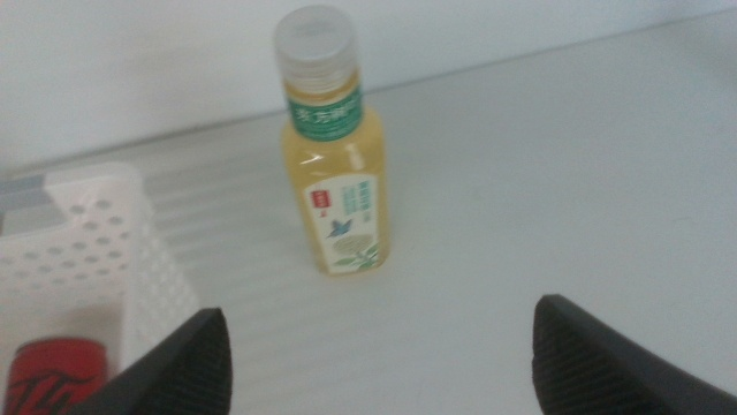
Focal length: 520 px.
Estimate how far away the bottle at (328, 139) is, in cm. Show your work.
Real size ≈ 5.8 cm
Edge pixels: (281, 144), (382, 135)
Size in the image = √((382 - 281)² + (144 - 135)²) = 101 px
Distance = focal length · real size / size in the image = 520 · 5.8 / 101 = 29.9 cm
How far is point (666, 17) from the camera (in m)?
0.521
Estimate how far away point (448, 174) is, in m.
0.456
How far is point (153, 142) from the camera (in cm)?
48.7
